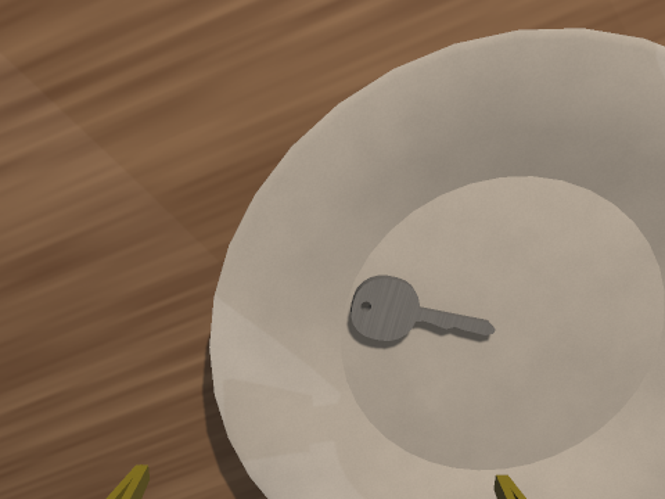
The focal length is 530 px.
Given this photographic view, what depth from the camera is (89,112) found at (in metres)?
0.18

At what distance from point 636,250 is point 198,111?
168 millimetres

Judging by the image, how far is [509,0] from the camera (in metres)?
0.17

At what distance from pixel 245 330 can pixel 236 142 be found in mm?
67

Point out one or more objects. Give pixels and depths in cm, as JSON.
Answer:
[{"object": "key", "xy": [402, 311], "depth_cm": 20.0}, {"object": "plate", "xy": [529, 237], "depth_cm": 19.8}]

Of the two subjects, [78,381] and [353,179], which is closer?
[353,179]

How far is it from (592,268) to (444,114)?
0.282 ft

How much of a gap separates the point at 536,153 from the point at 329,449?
0.14 metres

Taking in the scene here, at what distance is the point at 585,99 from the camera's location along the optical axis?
0.17 meters

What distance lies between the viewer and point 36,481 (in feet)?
0.74

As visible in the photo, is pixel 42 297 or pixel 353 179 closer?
pixel 353 179

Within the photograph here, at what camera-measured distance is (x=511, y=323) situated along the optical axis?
0.21m

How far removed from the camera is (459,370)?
214 mm

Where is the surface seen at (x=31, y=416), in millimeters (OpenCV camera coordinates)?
(-123, 68, 216)

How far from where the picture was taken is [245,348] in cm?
19.2

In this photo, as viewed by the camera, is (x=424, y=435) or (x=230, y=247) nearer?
(x=230, y=247)

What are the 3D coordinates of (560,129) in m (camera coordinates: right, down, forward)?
(0.076, -0.040, 0.179)

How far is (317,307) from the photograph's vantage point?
19.8cm
